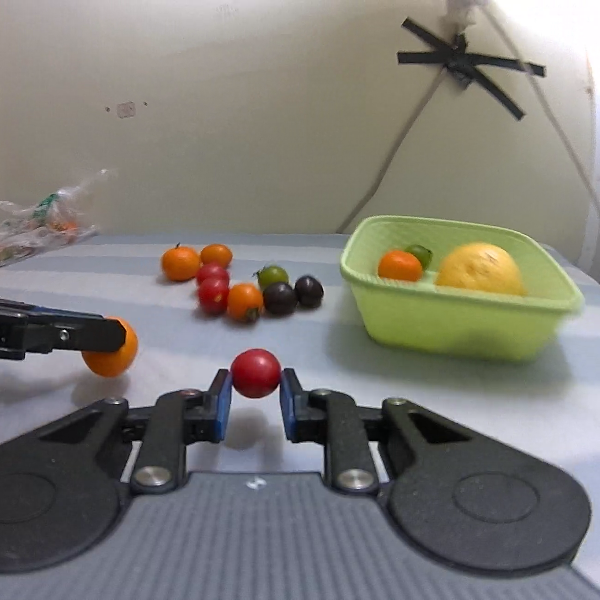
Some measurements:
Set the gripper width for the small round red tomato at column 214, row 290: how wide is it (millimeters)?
Around 24 millimeters
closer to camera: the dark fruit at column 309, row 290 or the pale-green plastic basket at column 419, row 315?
The pale-green plastic basket
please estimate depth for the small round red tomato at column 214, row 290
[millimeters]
Around 267 millimeters
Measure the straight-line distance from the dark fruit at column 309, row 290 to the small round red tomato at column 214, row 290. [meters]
Around 0.074 meters
